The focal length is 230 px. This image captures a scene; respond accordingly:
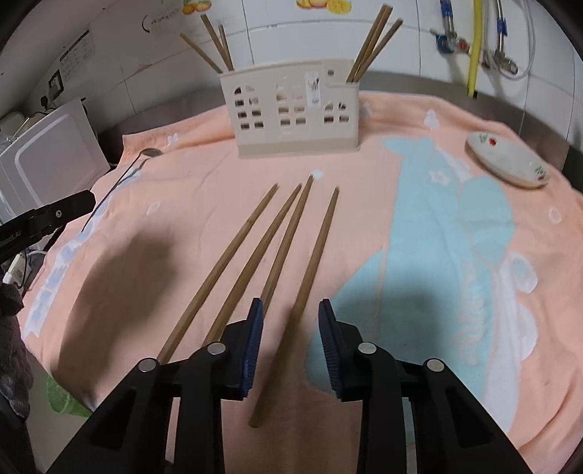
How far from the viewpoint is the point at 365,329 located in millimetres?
145

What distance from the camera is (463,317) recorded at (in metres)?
0.133

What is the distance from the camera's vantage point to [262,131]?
317 millimetres

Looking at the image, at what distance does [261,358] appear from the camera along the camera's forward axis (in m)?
0.139

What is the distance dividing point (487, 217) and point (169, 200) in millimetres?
411

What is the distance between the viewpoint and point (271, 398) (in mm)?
118

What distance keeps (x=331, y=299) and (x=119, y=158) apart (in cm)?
67.1

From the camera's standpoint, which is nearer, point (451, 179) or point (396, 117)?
point (451, 179)

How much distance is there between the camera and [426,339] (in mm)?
130

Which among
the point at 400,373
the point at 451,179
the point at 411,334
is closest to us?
the point at 400,373

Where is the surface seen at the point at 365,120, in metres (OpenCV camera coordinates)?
(0.143, -0.227, 0.396)

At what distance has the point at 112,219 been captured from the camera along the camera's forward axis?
0.957 feet

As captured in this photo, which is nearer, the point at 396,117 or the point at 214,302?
the point at 214,302

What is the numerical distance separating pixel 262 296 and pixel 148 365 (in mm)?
115

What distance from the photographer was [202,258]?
8.21 inches

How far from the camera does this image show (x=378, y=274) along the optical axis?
174 millimetres

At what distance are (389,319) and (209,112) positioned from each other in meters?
0.476

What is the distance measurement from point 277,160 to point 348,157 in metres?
0.104

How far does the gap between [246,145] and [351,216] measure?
0.685 ft

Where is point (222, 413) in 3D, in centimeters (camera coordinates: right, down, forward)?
(-4.4, 11.2, 11.2)

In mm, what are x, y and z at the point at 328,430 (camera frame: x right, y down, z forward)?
(23, 113, 100)

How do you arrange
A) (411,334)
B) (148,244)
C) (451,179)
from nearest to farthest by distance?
1. (411,334)
2. (148,244)
3. (451,179)

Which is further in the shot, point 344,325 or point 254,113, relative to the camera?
point 254,113
